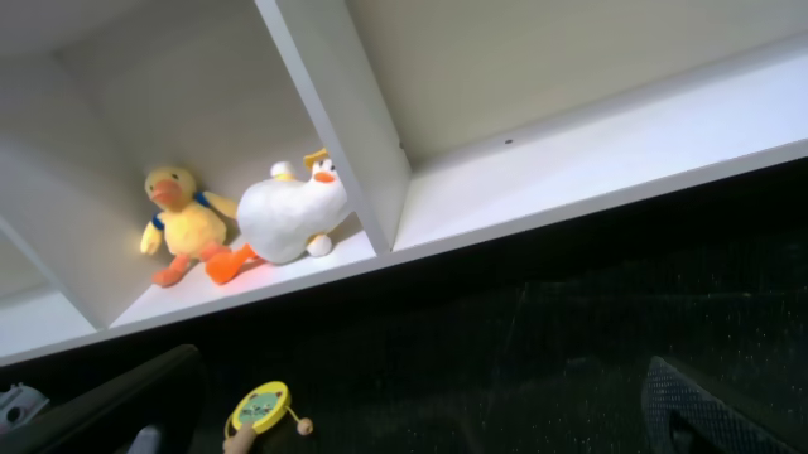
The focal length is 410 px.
(1) Is the rattle farther from the gripper's fingertips than 30 in, taking the shortest straight path?
1) No 2) Yes
Solution: 1
(2) For the yellow plush duck at x=195, y=228 to reach the rattle, which vertical direction in the image does it need to move?
1) up 2) down
Solution: 2
(3) Is the yellow plush duck at x=195, y=228 to the left or right of the gripper in the image?
1) right 2) left
Solution: 2
(4) Tell me whether the rattle needs to go down or up in the image to reach the white plush duck at x=293, y=209.
1) down 2) up
Solution: 2
(5) From the gripper, is the white plush duck at x=293, y=209 toward the right or left edge of the image?
1) right 2) left
Solution: 2
